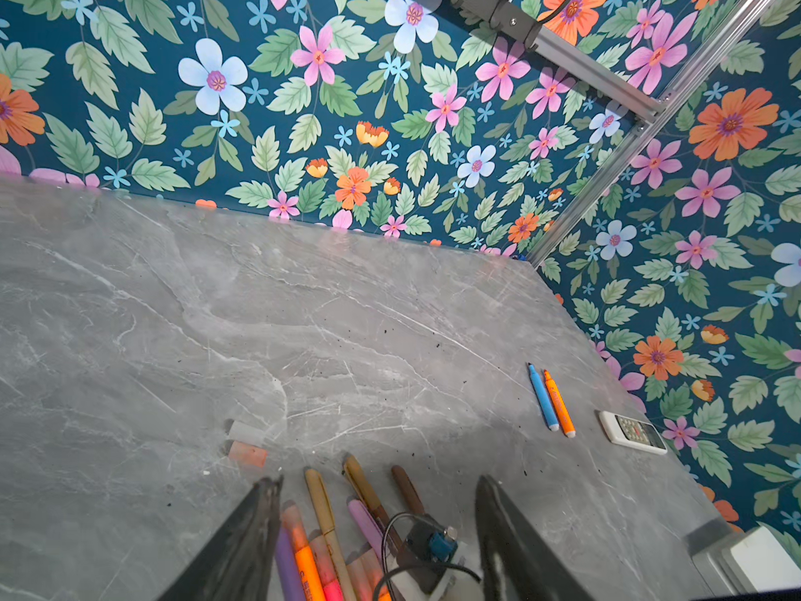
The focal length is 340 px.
Operator: Quick check: fingertips to the loose peach translucent cap at (249, 454), along the approach axis, how far?
Robot: About 18.0 cm.
Operator: Where does the loose peach translucent cap at (249, 454) sit laterally compared with the fingertips?
Robot: Left: 12.7 cm.
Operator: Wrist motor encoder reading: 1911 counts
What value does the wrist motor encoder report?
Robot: The wrist motor encoder reports 1911 counts.
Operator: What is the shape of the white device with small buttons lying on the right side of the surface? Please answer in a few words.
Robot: A slim, elongated rectangle
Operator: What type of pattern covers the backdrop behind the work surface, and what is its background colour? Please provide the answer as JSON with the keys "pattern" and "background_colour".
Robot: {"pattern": "floral", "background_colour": "dark blue"}
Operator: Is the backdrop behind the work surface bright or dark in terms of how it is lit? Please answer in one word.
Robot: Bright
